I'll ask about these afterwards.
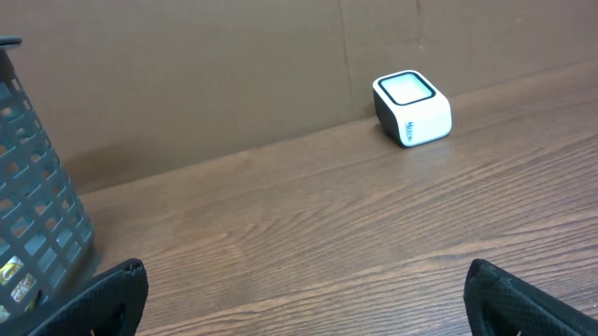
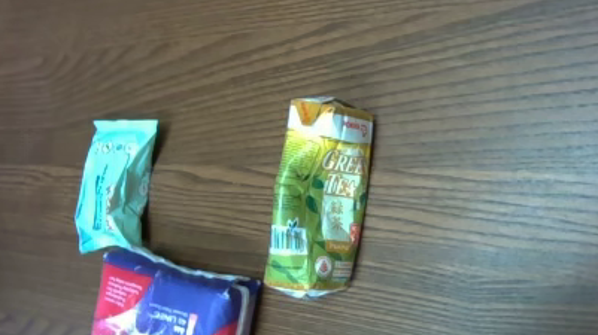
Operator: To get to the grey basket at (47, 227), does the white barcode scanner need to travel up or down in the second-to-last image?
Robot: down
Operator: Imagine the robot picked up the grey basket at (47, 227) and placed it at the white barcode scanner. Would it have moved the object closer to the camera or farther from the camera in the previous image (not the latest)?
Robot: farther
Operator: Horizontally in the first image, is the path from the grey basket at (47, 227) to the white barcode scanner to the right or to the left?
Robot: right
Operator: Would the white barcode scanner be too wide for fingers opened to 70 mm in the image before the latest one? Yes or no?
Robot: yes
